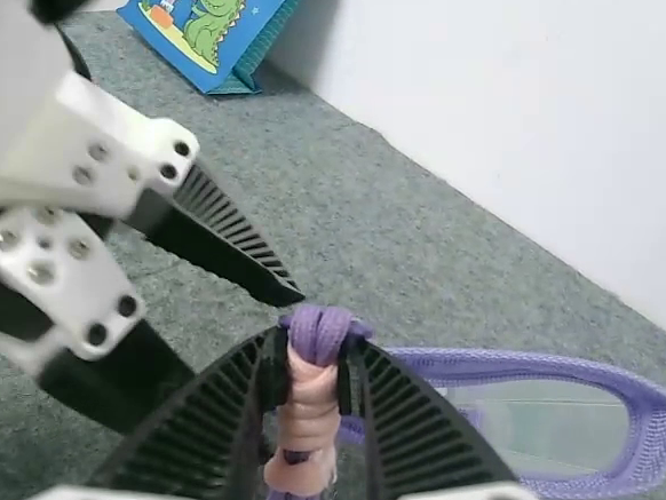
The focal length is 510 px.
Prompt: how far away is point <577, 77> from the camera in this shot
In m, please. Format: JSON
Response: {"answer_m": 0.479}

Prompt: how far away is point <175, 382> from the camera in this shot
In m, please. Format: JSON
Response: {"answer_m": 0.145}

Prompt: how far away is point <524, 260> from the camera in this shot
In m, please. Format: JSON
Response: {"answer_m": 0.527}

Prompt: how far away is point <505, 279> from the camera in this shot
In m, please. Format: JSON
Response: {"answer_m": 0.492}

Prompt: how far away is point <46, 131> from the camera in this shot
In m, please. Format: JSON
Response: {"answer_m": 0.119}

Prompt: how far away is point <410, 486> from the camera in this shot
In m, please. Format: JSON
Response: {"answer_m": 0.083}

